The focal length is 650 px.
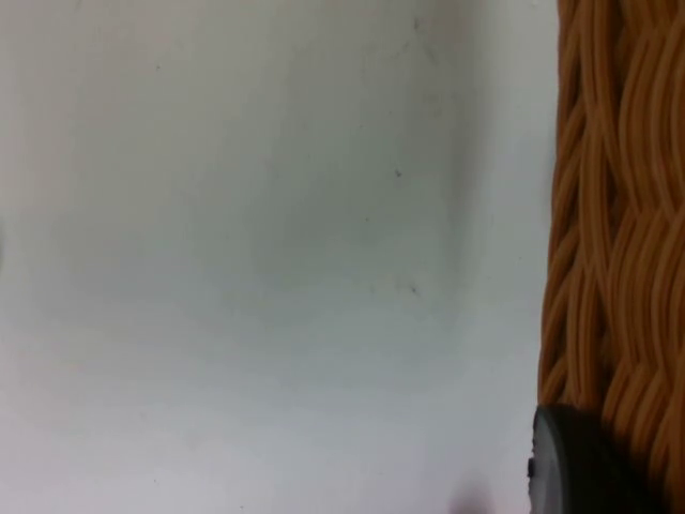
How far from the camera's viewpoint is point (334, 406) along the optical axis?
32.3 cm

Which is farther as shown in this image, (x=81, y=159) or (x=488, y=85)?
(x=488, y=85)

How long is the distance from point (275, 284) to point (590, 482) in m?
0.20

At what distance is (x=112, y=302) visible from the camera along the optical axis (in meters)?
0.27

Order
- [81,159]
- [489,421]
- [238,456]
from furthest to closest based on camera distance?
[489,421]
[238,456]
[81,159]

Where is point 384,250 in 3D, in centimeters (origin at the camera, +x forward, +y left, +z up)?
(32.5, -1.9, 0.9)

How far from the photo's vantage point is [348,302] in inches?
12.57

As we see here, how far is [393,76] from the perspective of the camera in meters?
0.32

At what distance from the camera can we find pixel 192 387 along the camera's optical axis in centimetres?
28.8

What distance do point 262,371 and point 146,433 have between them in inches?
2.21

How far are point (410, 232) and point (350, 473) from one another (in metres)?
0.12

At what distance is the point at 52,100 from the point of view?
249 mm

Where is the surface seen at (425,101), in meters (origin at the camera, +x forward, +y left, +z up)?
(0.326, -0.039, 0.083)

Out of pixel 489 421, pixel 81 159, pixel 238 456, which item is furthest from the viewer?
pixel 489 421

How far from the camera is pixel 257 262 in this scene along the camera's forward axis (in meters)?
0.29

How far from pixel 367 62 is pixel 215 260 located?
117 mm

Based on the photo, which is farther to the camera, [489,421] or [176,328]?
[489,421]

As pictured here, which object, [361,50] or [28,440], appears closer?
[28,440]

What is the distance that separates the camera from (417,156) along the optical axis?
0.33 meters

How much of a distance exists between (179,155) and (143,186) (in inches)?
0.76

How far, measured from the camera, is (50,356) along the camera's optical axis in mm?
259

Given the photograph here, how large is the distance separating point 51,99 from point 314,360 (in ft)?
0.52

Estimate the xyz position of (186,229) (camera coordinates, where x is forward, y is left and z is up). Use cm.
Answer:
(27.8, 6.8, 1.6)
